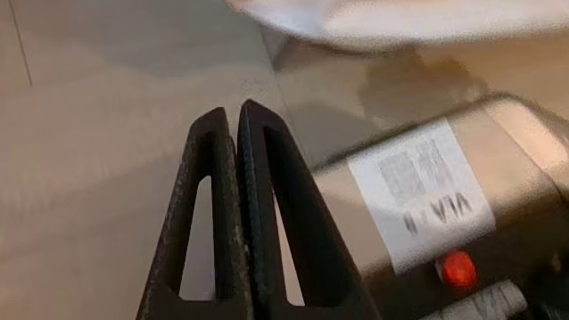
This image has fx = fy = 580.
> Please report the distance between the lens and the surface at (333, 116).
It's roughly 77.5 cm from the lens.
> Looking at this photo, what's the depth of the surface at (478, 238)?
Close to 51.4 cm.
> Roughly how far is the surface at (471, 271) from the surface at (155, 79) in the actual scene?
Approximately 41.6 cm.
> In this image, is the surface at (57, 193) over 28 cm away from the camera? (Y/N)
Y.
